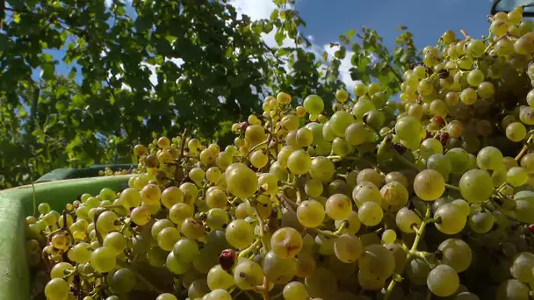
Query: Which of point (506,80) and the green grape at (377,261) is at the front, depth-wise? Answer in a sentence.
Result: Of the green grape at (377,261) and point (506,80), the one nearer the lens is the green grape at (377,261).
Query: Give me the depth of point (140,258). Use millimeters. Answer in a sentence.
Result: Point (140,258) lies at roughly 364 millimeters from the camera.
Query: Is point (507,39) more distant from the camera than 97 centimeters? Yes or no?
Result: no
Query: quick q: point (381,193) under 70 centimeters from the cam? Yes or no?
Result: yes
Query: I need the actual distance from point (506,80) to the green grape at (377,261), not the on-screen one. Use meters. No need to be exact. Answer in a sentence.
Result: distance from point (506,80) to the green grape at (377,261) is roughly 0.18 meters
